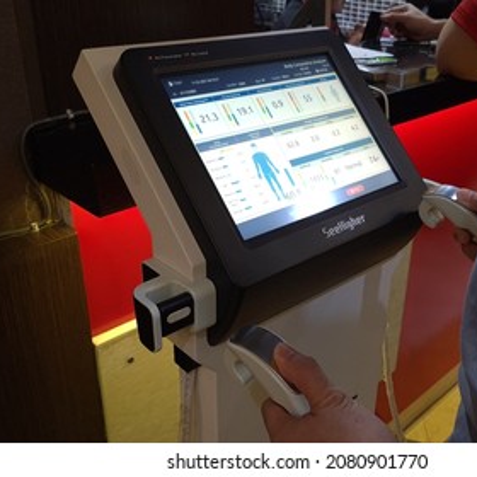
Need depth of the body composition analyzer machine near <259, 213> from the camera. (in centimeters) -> 99.5 centimeters.
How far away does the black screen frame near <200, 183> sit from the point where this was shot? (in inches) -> 37.5 inches.
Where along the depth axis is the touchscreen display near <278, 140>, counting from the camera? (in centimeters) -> 104.2 centimeters.
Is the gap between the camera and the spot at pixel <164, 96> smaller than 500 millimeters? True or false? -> False.
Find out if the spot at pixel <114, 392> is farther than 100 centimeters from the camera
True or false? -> True.
